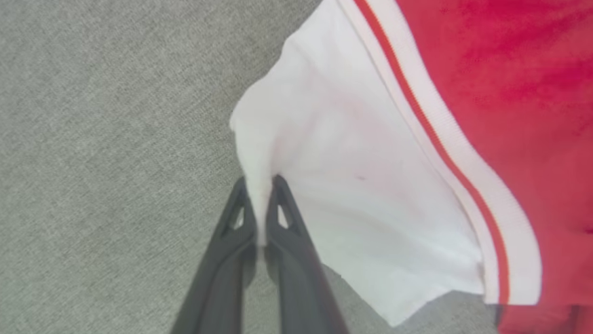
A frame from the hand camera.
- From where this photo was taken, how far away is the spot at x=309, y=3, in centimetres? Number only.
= 14.9
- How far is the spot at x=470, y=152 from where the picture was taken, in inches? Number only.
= 5.9
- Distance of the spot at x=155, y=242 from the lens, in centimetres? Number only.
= 16.0
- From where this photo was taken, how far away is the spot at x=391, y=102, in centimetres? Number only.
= 15.4
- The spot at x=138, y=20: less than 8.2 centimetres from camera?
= no
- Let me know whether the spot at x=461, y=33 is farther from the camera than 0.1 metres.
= yes
